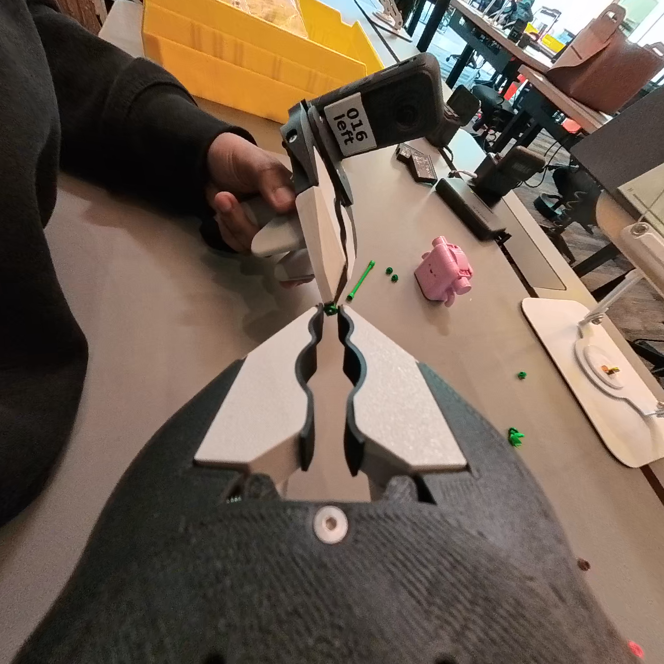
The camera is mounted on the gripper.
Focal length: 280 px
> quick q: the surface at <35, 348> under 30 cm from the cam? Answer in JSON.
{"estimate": true}
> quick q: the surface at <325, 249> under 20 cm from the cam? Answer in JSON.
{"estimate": true}
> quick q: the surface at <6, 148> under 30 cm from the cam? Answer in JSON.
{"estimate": true}
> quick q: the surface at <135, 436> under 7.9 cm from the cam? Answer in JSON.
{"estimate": false}
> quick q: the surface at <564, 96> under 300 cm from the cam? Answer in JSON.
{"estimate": true}
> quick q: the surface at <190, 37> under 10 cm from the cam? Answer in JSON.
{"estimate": false}
